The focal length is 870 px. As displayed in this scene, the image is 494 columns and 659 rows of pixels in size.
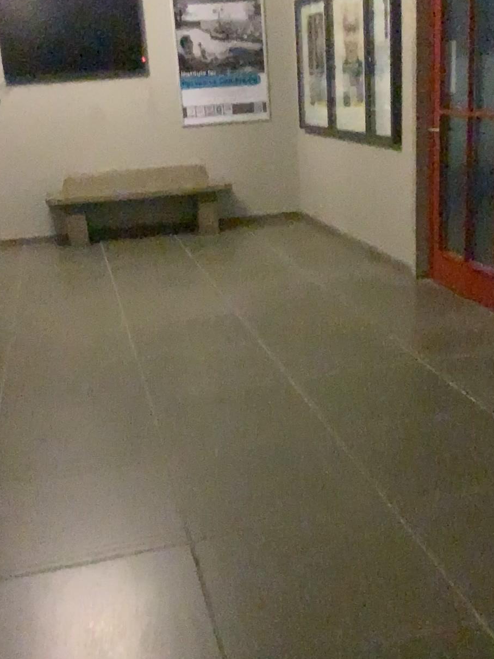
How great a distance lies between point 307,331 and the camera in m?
4.81

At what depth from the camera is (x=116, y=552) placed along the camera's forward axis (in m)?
2.75

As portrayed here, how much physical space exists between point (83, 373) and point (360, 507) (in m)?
2.01

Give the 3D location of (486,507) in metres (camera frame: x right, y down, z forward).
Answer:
(0.80, 0.59, 2.83)

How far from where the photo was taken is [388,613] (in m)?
2.32

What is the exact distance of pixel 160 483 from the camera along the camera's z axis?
3197 mm

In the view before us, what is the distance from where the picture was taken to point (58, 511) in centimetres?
304

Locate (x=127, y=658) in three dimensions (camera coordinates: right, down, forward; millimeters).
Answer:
(-309, 855, 2234)

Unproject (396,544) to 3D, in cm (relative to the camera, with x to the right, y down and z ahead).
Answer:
(47, 67, 266)

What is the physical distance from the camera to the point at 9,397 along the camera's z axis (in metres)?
4.18

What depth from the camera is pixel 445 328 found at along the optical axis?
15.3 feet

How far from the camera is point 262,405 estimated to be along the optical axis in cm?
384

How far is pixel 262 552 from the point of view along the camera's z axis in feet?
8.76
